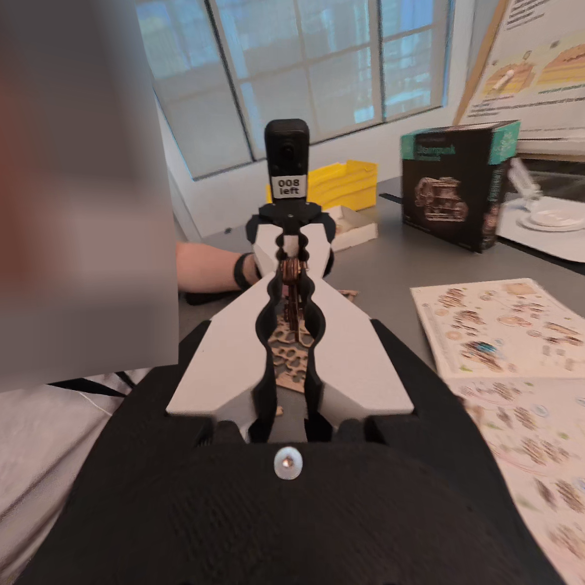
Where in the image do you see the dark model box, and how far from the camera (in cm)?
(455, 186), 37.5 cm

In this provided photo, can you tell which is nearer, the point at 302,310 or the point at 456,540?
the point at 456,540

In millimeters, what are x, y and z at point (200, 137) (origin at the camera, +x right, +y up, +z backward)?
(-956, 1602, -2538)

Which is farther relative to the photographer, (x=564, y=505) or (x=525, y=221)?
(x=525, y=221)

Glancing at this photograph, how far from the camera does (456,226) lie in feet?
1.320

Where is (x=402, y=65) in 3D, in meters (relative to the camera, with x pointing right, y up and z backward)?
(1.159, 2.387, -2.576)

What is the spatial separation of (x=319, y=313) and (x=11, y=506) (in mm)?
309

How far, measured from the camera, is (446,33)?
2506 millimetres

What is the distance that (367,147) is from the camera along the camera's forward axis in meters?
2.821

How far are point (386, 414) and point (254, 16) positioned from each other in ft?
10.861

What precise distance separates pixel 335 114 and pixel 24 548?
3.361 m

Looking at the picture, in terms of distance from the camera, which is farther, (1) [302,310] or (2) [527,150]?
(2) [527,150]

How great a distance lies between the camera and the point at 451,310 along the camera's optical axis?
0.305m

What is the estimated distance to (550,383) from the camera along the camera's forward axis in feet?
0.689

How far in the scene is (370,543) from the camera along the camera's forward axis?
4.0 cm

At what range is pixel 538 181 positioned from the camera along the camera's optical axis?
192.8cm

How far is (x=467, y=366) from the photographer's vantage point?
0.784 feet

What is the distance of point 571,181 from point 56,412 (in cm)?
324.9
